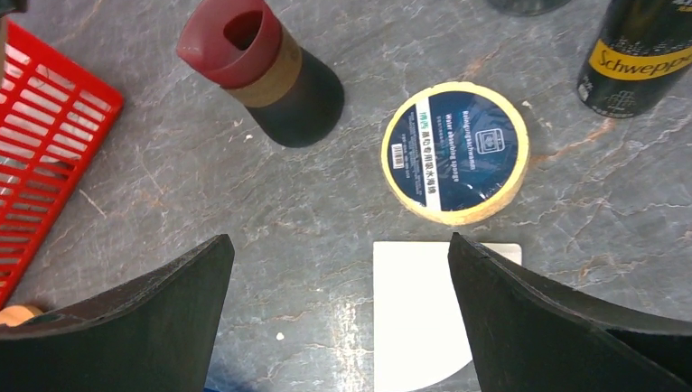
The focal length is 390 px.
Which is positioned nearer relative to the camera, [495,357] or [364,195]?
[495,357]

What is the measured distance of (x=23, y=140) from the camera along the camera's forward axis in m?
0.412

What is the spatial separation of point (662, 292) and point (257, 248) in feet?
1.047

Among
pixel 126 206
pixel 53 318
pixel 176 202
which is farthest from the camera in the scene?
pixel 126 206

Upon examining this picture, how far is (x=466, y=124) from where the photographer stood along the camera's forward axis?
0.951ft

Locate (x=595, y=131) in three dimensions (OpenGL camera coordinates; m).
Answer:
(0.189, 0.049, -0.293)

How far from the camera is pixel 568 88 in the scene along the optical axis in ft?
1.010

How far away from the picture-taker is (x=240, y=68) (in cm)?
27.1

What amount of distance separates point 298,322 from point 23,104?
14.22 inches

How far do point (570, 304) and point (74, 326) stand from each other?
0.317ft

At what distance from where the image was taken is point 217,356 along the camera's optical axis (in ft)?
1.192

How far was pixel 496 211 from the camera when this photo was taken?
0.965ft

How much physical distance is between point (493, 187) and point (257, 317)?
235mm

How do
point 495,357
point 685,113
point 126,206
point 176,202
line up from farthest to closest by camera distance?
point 126,206
point 176,202
point 685,113
point 495,357

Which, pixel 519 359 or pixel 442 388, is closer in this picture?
pixel 519 359

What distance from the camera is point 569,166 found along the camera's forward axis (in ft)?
0.965

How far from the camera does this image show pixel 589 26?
0.314m

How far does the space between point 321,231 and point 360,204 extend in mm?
44

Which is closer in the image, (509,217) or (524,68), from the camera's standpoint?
(509,217)

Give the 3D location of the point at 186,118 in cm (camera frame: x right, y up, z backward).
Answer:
(-18.5, 9.0, -45.1)

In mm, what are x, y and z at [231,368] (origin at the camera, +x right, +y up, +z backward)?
(-105, -159, -355)

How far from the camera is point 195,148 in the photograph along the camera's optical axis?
17.14 inches

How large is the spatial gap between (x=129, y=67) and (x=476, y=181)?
475mm
